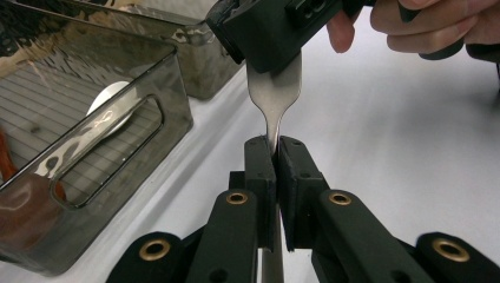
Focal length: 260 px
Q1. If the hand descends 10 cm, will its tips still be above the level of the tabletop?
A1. no

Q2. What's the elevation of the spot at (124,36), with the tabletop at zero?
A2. 7 cm

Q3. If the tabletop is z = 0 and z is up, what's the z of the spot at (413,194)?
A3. 0 cm

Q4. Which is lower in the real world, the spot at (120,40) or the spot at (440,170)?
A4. the spot at (440,170)

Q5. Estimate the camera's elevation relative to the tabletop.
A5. 17 cm

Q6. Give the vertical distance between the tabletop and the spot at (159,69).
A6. 7 cm

